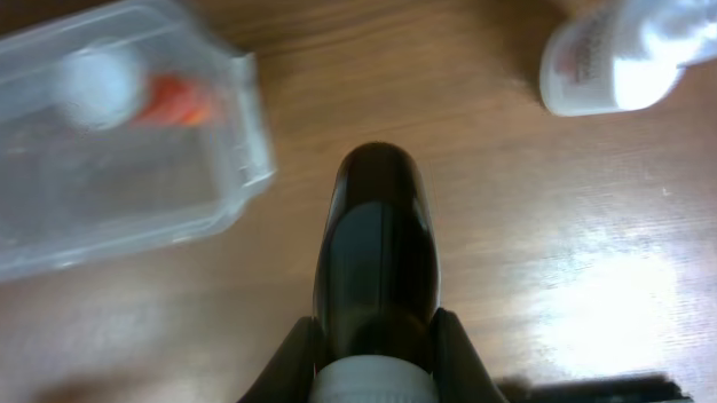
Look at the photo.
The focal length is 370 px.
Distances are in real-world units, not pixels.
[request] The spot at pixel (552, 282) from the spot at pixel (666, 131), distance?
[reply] 136 millimeters
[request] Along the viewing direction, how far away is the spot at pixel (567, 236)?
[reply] 289 millimeters
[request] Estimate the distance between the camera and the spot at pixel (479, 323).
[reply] 311 millimeters
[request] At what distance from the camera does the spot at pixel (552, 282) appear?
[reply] 297 millimeters
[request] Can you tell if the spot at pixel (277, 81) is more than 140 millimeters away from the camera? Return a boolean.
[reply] true
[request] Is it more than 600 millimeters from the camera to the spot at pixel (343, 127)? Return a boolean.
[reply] false
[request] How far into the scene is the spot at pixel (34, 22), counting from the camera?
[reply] 309 millimeters
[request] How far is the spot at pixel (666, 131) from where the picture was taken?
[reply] 267 millimeters
